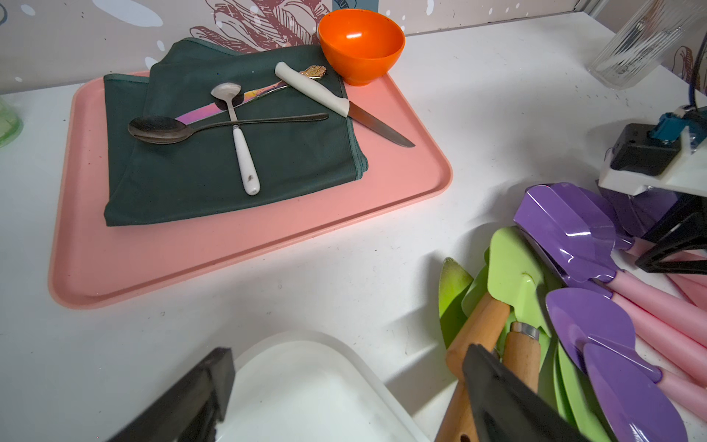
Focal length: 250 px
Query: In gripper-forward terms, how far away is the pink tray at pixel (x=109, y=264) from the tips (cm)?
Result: about 10.8cm
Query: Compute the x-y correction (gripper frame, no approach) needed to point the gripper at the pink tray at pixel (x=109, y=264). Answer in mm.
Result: 204mm left / 41mm down
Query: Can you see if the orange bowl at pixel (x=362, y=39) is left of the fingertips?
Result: no
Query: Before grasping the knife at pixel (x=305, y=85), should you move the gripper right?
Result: no
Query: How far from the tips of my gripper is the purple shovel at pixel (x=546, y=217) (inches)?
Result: about 10.1in
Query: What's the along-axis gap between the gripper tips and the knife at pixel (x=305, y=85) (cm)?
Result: about 29.0cm
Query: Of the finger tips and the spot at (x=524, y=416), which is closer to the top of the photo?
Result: the finger tips
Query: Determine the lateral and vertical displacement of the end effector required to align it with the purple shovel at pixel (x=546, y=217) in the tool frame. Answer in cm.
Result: 19.8cm right / 2.5cm down
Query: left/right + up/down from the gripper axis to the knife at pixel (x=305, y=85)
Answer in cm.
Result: 5.5cm left / 8.4cm up
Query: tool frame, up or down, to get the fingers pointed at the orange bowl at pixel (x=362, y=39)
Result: up
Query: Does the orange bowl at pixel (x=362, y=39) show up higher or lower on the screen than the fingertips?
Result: higher
